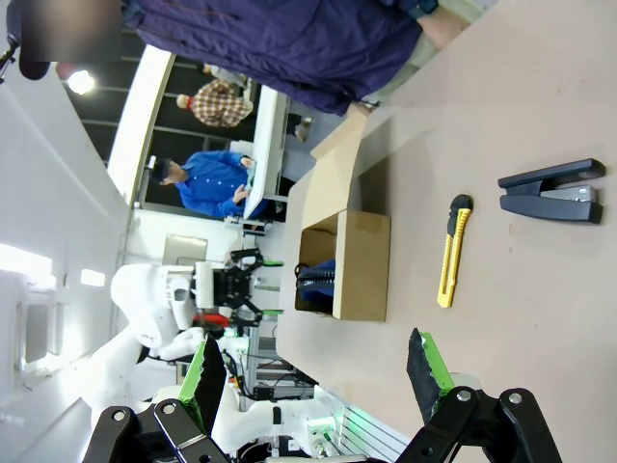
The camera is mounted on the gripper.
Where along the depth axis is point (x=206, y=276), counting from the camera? 22.9 in
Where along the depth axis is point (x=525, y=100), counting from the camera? 12.9 in
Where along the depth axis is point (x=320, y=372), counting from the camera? 31.6 in
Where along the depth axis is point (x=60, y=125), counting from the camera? 94.8 in
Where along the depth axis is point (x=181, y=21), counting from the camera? 23.6 in
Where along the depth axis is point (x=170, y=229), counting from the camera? 241.4 in
